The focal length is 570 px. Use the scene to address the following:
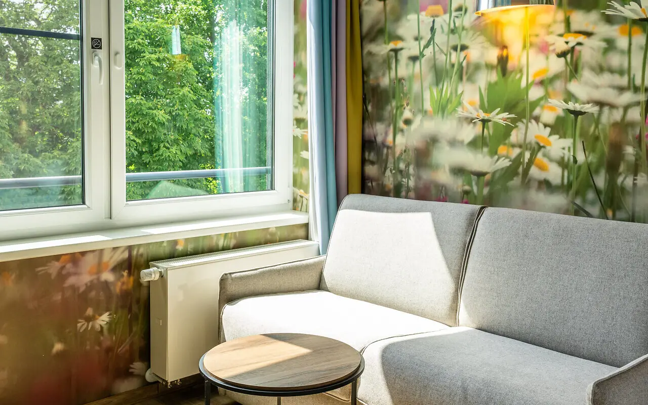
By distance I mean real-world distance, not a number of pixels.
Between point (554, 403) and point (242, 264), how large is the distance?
1.62 metres

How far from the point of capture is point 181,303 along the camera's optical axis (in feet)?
8.31

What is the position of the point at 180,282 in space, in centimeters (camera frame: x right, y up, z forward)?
(-63, -35, 253)

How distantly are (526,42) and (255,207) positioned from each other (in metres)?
1.64

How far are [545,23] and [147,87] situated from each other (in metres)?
1.83

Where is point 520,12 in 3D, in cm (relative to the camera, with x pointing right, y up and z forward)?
(86, 83, 251)

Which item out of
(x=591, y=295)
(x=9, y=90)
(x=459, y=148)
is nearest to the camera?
(x=591, y=295)

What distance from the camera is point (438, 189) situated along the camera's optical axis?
288 centimetres

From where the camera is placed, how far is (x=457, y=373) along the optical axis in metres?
1.75

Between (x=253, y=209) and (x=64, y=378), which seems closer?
(x=64, y=378)

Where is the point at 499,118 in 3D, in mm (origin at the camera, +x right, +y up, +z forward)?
(799, 383, 2611)

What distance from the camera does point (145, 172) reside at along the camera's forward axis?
280cm

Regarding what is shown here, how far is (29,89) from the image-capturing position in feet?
7.87

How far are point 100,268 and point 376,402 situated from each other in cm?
131

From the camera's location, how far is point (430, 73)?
2879mm

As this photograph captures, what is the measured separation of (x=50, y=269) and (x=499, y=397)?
1754 mm

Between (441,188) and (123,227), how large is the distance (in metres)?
1.55

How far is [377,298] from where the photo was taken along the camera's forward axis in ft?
8.46

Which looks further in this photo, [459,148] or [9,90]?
[459,148]

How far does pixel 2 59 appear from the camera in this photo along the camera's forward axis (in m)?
2.32

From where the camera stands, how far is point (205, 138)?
3018 mm

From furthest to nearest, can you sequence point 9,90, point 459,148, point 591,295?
point 459,148 → point 9,90 → point 591,295

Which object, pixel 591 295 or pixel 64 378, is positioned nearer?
pixel 591 295
